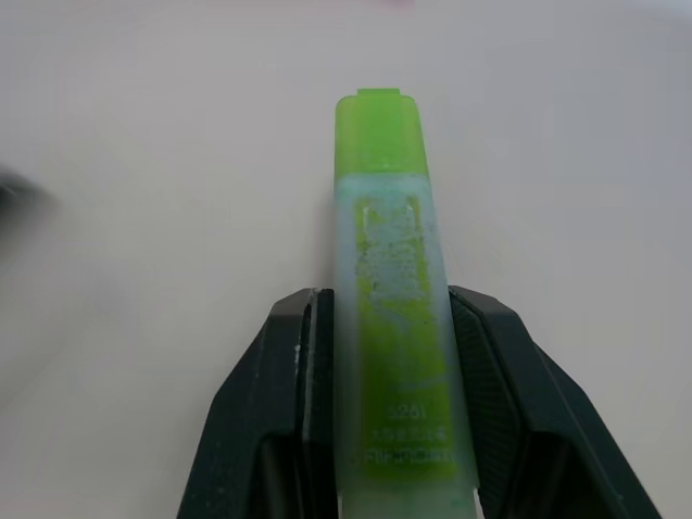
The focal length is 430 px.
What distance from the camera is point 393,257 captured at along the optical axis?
0.09 metres

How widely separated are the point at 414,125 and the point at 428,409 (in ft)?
0.24

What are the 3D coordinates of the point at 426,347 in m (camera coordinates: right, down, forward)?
(0.014, 0.016, 0.077)

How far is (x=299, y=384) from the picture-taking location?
63 mm

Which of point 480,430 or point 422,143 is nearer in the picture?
point 480,430

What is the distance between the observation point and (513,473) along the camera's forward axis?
2.41 inches

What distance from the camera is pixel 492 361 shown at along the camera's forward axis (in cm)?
6.7

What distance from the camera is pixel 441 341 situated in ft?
0.26

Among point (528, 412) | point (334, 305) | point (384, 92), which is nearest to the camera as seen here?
point (528, 412)

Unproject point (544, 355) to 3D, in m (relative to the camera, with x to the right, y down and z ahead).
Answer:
(0.033, 0.016, 0.070)

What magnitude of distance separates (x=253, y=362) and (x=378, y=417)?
0.02 meters

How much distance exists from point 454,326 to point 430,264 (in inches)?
0.51

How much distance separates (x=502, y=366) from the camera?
6.6 centimetres

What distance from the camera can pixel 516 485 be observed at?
6.2 centimetres

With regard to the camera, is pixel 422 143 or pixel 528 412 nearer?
pixel 528 412

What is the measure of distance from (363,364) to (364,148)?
54 mm

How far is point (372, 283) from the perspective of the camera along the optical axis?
8.4 cm

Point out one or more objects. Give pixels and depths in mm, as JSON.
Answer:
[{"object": "lime-green highlighter", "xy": [398, 313], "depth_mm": 80}]
